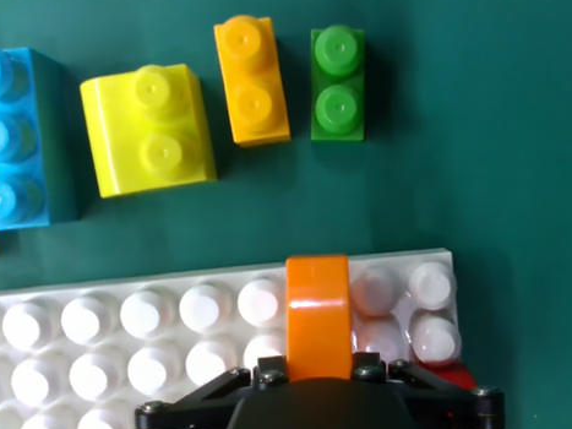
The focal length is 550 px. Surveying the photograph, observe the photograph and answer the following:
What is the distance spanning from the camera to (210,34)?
0.341 m

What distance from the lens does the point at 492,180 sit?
337mm

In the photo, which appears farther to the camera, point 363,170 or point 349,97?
point 363,170

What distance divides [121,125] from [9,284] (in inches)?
5.15

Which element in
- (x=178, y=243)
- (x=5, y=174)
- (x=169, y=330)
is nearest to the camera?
(x=5, y=174)

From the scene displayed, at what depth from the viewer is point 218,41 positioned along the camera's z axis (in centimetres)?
28.9

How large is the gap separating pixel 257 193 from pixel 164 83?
3.55 inches

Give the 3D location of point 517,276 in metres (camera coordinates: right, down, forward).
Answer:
(0.146, 0.039, 0.340)

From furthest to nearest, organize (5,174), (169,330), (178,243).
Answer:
1. (178,243)
2. (169,330)
3. (5,174)

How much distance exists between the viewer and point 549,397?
1.124 ft

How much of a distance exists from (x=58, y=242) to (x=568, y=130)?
32.2cm

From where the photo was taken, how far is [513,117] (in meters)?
0.335

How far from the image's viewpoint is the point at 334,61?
0.301 m

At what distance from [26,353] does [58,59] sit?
173mm

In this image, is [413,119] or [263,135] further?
[413,119]

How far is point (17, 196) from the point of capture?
0.954 feet

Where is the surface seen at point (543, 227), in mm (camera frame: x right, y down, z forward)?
(161, 8, 338)

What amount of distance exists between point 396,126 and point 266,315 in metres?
0.139

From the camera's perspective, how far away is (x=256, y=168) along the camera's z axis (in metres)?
0.344

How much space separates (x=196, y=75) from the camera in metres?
0.342

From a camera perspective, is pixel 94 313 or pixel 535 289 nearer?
pixel 94 313

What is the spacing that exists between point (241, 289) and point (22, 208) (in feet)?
0.395

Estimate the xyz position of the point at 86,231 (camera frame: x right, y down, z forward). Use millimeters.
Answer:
(-122, 10, 350)
